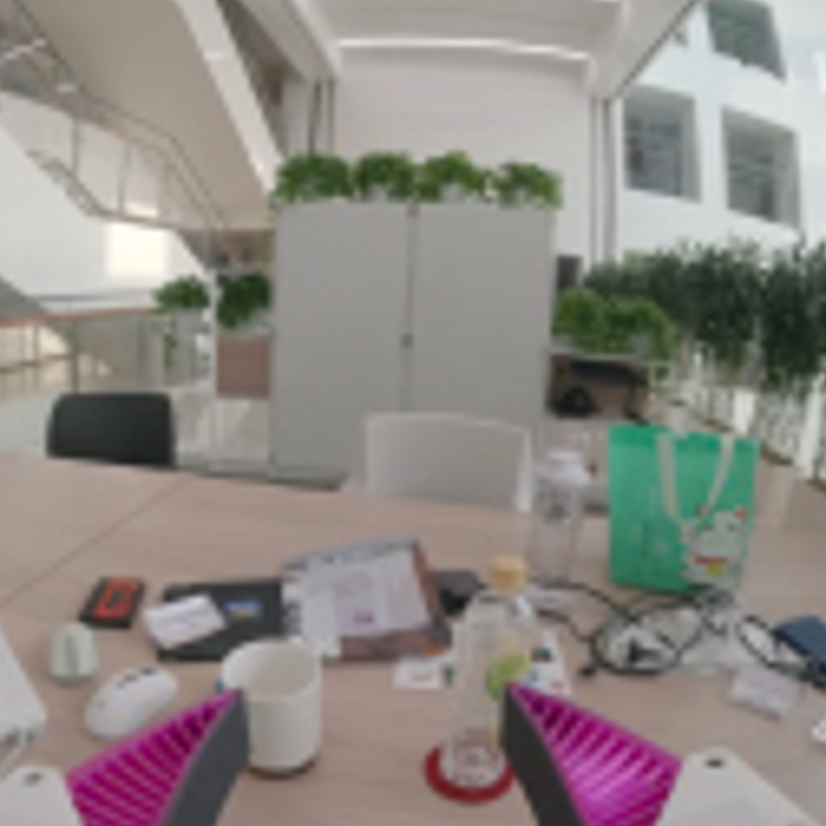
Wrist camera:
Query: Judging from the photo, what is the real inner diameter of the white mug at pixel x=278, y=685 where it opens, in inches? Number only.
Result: 3.0
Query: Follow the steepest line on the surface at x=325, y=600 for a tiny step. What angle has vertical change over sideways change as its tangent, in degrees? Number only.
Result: 9
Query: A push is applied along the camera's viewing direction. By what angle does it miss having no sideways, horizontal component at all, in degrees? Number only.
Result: 79
